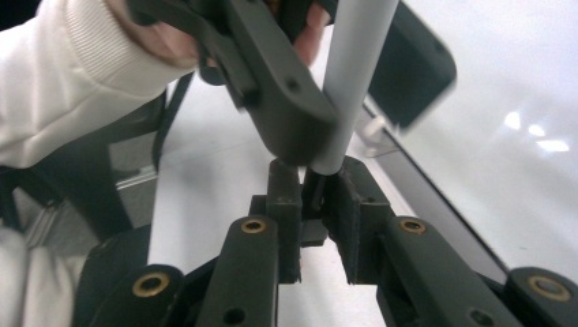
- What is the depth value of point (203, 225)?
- about 24.9 cm
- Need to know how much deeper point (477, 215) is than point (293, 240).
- about 11.8 cm
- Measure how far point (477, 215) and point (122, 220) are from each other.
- about 46.5 cm
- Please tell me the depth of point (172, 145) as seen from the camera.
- about 33.8 cm
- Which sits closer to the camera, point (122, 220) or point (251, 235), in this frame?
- point (251, 235)
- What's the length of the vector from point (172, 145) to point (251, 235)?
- about 30.0 cm
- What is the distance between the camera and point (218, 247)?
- about 23.1 cm
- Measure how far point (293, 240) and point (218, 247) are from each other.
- about 17.0 cm
